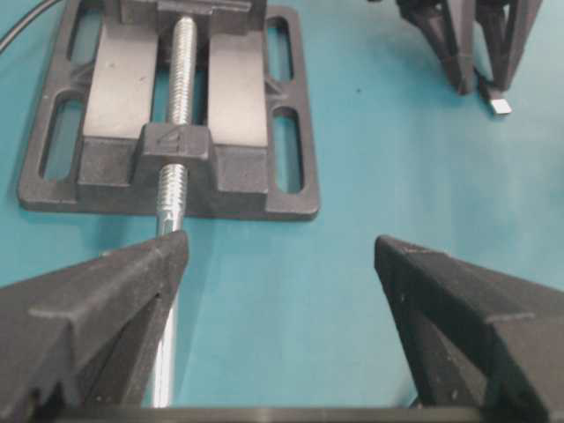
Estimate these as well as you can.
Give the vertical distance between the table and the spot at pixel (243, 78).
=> 2.9 centimeters
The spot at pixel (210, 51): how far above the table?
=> 3.0 centimeters
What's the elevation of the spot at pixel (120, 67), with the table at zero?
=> 2.9 centimeters
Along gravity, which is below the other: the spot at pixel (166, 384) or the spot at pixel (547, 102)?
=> the spot at pixel (547, 102)
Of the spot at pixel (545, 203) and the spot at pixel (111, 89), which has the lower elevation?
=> the spot at pixel (545, 203)
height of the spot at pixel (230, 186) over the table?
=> 2.9 centimeters
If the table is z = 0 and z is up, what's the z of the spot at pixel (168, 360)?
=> 3.3 centimeters
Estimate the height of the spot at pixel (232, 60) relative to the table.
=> 2.9 centimeters
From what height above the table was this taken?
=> 27.8 centimeters
